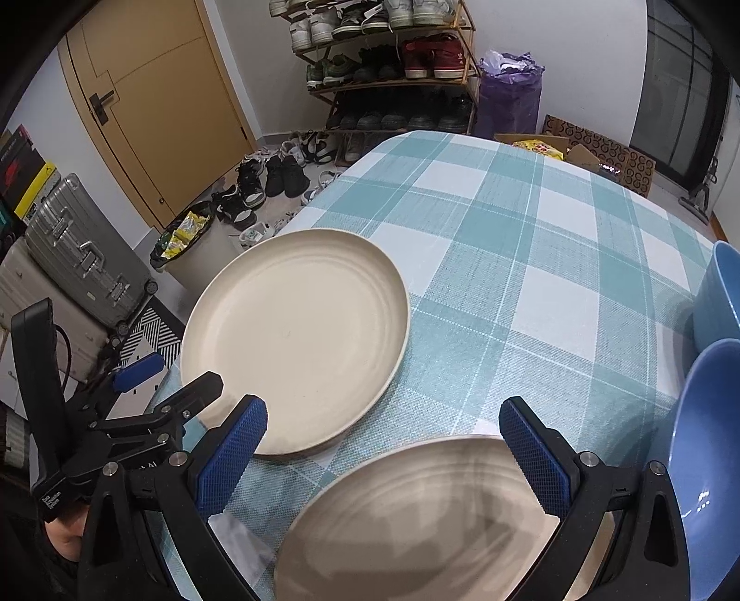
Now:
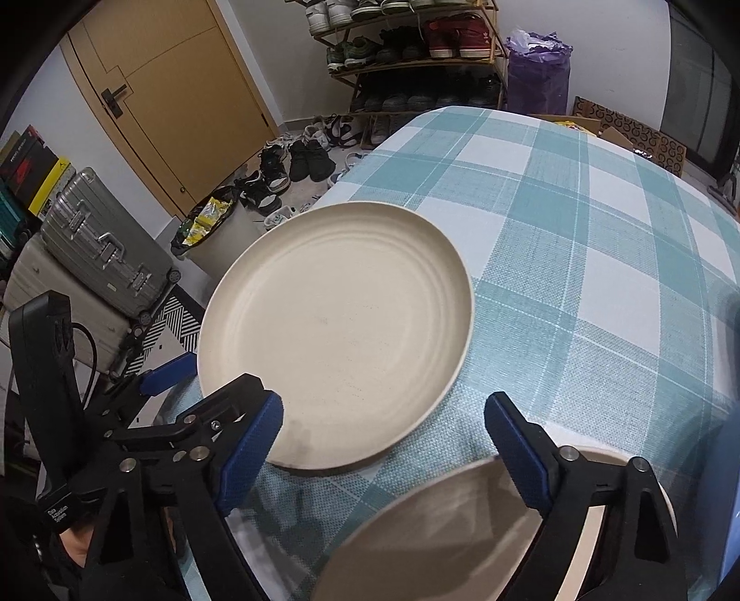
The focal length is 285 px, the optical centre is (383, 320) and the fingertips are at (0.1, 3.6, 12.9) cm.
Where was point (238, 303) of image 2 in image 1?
[215, 318]
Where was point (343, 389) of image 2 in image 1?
[301, 391]
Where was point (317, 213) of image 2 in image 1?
[284, 238]
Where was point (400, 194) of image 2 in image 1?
[359, 220]
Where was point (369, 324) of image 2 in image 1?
[325, 336]
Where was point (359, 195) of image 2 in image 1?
[323, 220]
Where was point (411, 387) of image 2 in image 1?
[358, 389]
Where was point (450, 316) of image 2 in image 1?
[393, 329]
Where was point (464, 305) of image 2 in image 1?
[403, 320]
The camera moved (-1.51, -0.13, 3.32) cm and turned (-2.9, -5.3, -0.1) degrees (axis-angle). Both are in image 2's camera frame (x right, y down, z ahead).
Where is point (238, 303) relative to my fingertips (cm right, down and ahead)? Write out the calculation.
In image 1: (215, 318)
Lens distortion: too large to triangulate
Estimated depth: about 21.5 cm
Right of the camera: about -12.0 cm
Down from the camera: about -1.5 cm
Offset = (right, down, depth) - fingertips = (-12.0, -1.5, 21.5) - (0.1, 3.6, 12.9) = (-12.1, -5.1, 8.6) cm
Between the fingers? no
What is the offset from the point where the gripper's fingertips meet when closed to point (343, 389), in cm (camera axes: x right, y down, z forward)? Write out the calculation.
In image 1: (301, 391)
Lens distortion: too large to triangulate
Estimated depth: about 17.2 cm
Right of the camera: about -2.5 cm
Down from the camera: about 4.3 cm
Offset = (right, down, depth) - fingertips = (-2.5, 4.3, 17.2) - (0.1, 3.6, 12.9) = (-2.6, 0.7, 4.3) cm
Between the fingers? no
